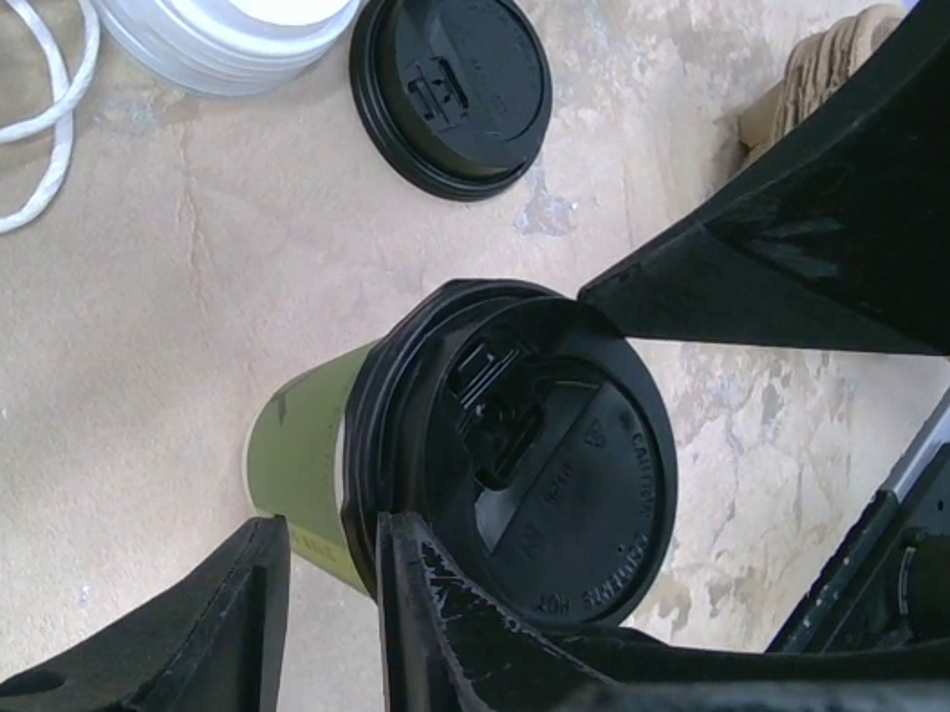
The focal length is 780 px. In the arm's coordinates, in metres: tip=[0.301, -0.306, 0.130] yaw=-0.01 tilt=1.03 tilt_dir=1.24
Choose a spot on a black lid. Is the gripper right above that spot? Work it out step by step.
Black lid: at (447, 56)
Where the gripper would land: (335, 530)
Error right in the picture ≈ 0.090 m
Error up in the picture ≈ 0.173 m
Picture right, in the arm's axes = (cos(yaw), sin(yaw)) = (cos(-0.01), sin(-0.01)) = (1.000, -0.010)
Picture up, in the arm's axes = (-sin(yaw), cos(yaw)) = (0.010, 1.000)
Move = error right · picture right + error up · picture up = 0.090 · (1.000, -0.010) + 0.173 · (0.010, 1.000) = (0.092, 0.172) m
New position = tip + move = (0.301, -0.306) + (0.092, 0.172) = (0.393, -0.134) m
Distance to move = √(0.092² + 0.172²) = 0.195 m
Lined up (within 0.02 m)? 0.195 ≥ 0.02, so no
